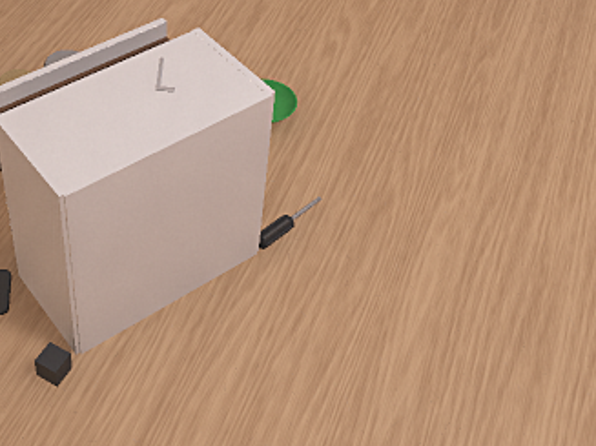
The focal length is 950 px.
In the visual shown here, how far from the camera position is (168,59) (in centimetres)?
123.8

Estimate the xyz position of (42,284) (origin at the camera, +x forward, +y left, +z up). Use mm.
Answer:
(1283, 348, -87)

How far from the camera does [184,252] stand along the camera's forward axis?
1.309 meters

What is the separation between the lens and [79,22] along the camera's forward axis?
1.777m

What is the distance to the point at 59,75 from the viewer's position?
123.8cm

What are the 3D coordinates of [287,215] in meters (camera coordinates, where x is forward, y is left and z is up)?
(1.471, 0.019, 0.011)

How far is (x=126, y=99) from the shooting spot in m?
1.178

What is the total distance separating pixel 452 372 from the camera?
1.352 meters

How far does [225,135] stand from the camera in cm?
119.6

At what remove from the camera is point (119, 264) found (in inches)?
48.11

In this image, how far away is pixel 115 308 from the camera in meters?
1.283
